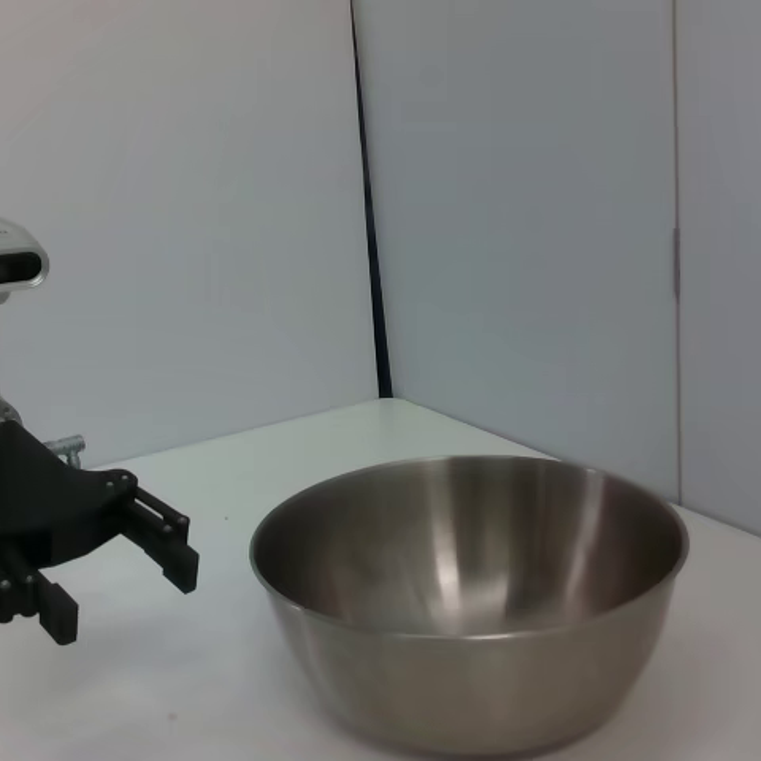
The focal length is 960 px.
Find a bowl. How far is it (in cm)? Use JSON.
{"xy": [470, 606], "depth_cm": 57.4}
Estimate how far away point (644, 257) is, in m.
0.679
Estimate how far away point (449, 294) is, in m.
0.906
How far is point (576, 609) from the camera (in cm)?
53.6
